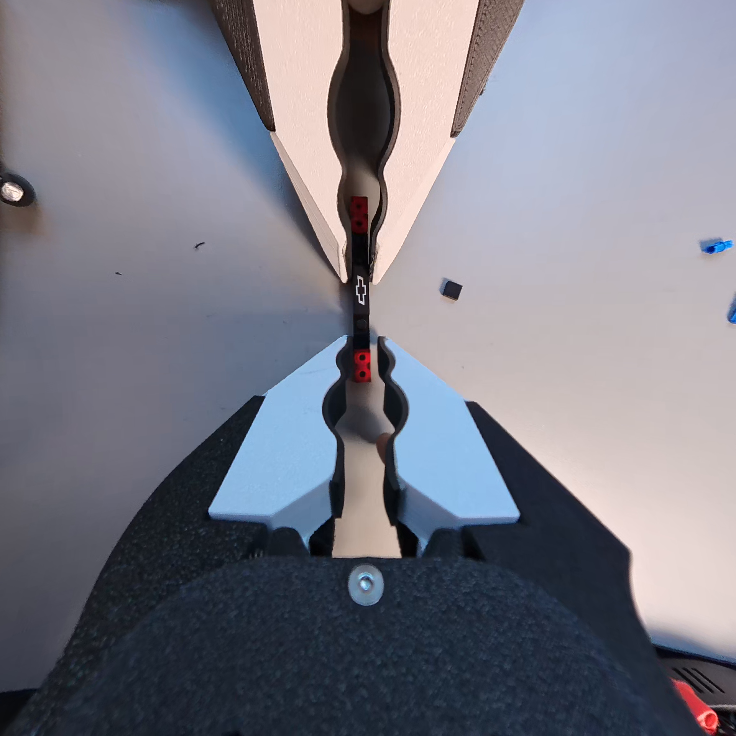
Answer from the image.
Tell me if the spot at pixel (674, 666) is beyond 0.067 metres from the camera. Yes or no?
yes

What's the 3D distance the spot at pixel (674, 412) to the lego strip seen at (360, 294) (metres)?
0.192 metres

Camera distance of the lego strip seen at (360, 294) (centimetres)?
15.0 centimetres

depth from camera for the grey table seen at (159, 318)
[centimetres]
14.5 centimetres

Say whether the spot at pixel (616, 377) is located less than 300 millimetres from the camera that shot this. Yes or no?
yes

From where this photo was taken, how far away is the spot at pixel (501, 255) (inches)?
6.5 inches

